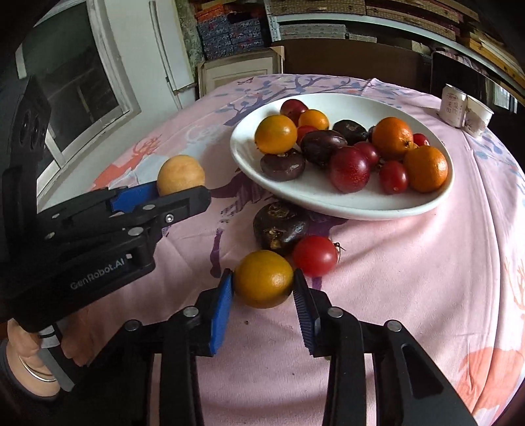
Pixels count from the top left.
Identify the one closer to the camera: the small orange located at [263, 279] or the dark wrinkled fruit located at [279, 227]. small orange
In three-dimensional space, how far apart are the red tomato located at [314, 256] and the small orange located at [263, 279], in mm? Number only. 37
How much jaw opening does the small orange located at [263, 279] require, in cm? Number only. 3.4
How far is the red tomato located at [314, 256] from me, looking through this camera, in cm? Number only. 12.1
